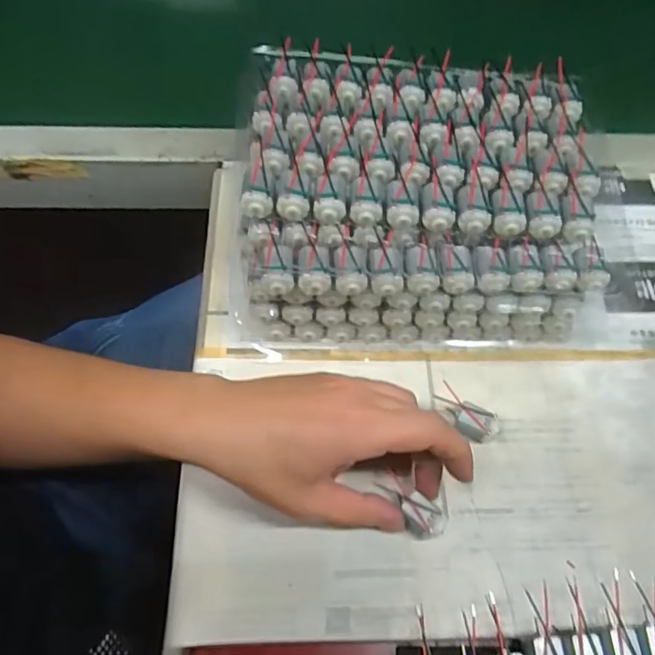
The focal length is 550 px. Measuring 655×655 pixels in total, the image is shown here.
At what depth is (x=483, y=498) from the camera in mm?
334

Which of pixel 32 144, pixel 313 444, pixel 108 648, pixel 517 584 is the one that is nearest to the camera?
pixel 313 444

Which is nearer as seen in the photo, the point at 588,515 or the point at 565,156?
the point at 588,515

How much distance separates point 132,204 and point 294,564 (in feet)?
1.172

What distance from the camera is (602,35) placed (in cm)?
78.8

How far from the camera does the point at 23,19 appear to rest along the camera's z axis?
0.805 metres

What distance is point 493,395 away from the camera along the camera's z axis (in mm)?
370

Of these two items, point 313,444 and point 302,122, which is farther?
point 302,122

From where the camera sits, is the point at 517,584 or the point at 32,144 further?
the point at 32,144

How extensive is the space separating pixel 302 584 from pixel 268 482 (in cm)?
7.4

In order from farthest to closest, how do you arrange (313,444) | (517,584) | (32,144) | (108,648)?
(32,144) → (108,648) → (517,584) → (313,444)

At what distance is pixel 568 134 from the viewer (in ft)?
1.205

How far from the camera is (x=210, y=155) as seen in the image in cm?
46.7

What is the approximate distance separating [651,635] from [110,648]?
1.040 feet

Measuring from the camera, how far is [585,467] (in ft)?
1.144

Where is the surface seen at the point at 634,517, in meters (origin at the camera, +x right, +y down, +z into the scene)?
(0.193, 0.120, 0.333)

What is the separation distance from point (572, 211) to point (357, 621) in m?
0.276

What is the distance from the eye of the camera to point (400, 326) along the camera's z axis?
37.4 centimetres

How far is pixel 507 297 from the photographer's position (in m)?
0.351

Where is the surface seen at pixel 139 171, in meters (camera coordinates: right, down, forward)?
(-0.159, -0.133, 0.477)

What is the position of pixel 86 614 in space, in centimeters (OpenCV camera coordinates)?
(-15.6, 18.8, 35.3)

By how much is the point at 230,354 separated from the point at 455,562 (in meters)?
0.196
